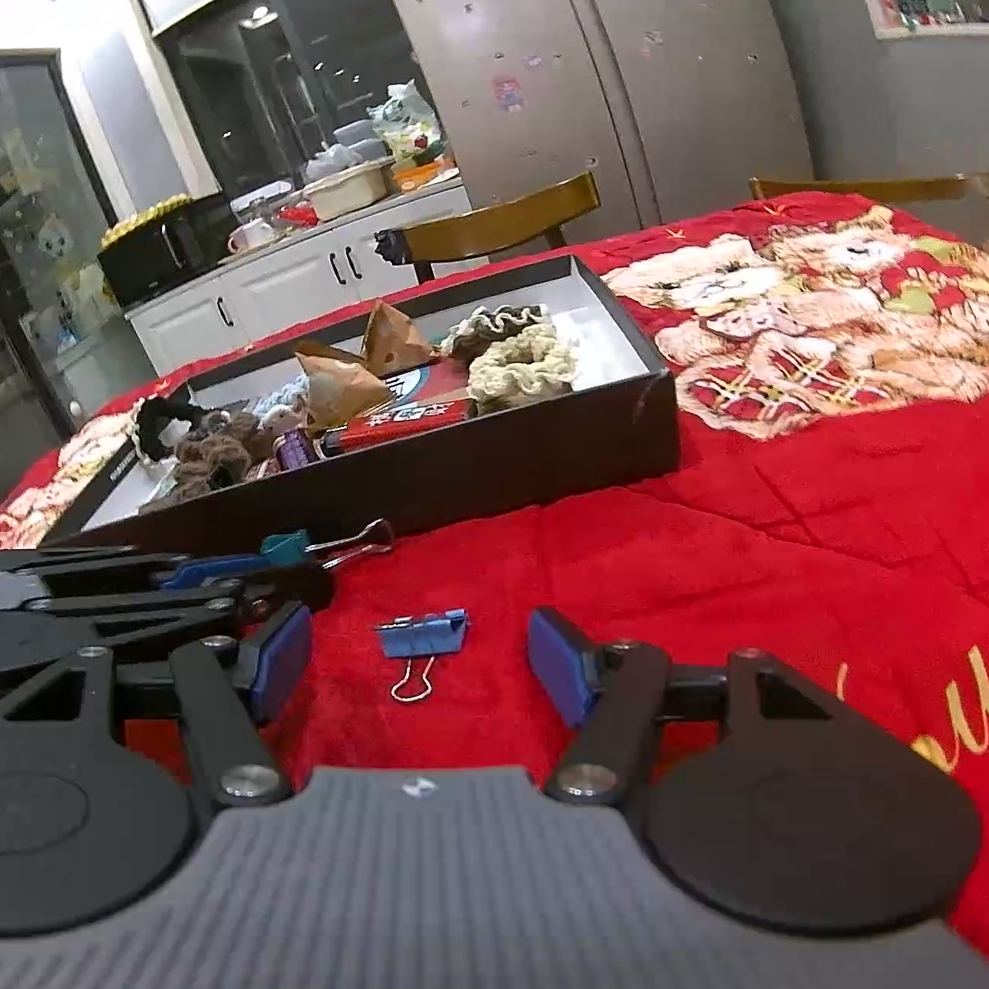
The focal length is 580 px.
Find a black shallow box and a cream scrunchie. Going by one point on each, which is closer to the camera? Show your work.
Black shallow box: at (609, 433), depth ~ 20.3 cm
Cream scrunchie: at (514, 381), depth ~ 27.0 cm
Compare the depths: 20.3 < 27.0
Answer: black shallow box
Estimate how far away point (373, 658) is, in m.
0.18
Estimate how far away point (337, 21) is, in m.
1.68
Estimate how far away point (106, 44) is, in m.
1.67
